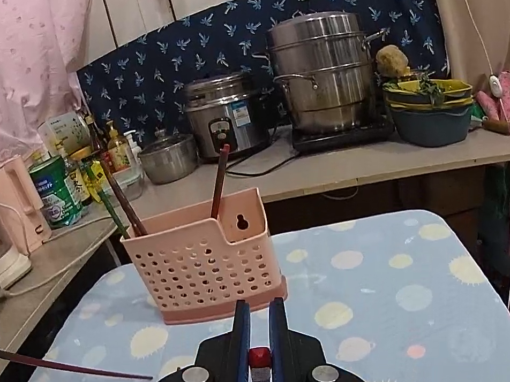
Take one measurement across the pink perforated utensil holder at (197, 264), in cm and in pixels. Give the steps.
True span ≈ 15.9 cm
Opposite edges: (187, 206), (220, 317)
Span in the image = √((220 − 187)² + (317 − 206)²) = 116 px
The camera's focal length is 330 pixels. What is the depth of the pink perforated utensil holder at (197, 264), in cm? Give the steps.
Depth = focal length × true span ÷ span in the image = 330 × 15.9 ÷ 116 = 45.2 cm
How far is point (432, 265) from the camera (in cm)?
41.2
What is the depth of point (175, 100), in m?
1.219
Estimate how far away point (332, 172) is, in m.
0.733
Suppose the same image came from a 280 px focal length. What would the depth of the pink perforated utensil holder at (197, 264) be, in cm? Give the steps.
Depth = focal length × true span ÷ span in the image = 280 × 15.9 ÷ 116 = 38.4 cm
